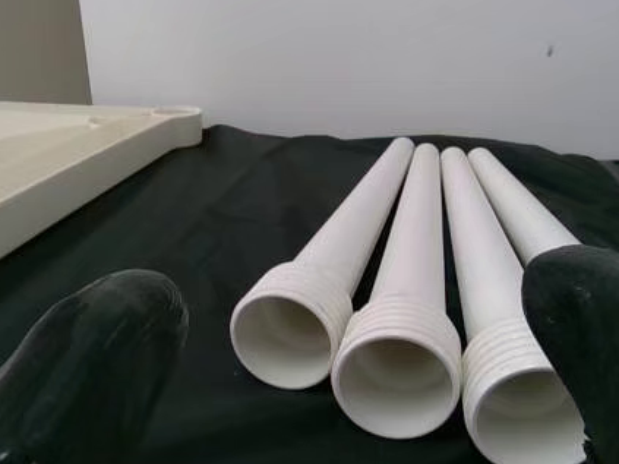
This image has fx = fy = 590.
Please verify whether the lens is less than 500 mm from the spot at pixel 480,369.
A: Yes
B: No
A: Yes
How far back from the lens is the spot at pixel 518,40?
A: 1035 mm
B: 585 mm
B: 585 mm
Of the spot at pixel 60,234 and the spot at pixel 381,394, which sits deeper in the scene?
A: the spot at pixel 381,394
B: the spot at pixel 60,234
B: the spot at pixel 60,234
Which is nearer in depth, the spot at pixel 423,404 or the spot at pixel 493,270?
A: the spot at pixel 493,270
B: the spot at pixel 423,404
B: the spot at pixel 423,404
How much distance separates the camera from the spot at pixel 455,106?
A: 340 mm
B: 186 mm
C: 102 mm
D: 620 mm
D: 620 mm
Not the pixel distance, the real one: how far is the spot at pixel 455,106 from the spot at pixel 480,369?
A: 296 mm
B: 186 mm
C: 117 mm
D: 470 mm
D: 470 mm
